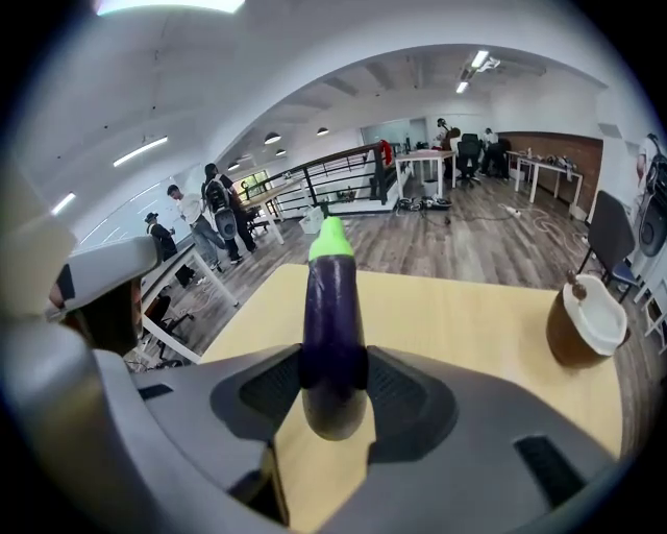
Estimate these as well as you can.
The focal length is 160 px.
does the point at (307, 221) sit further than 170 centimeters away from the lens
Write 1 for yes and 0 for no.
1
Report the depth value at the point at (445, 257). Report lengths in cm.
approximately 126.2 centimeters
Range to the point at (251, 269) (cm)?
approximately 212.1 centimeters
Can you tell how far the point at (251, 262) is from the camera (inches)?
approximately 91.2 inches
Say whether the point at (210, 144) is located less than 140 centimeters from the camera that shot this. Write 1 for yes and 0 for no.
0
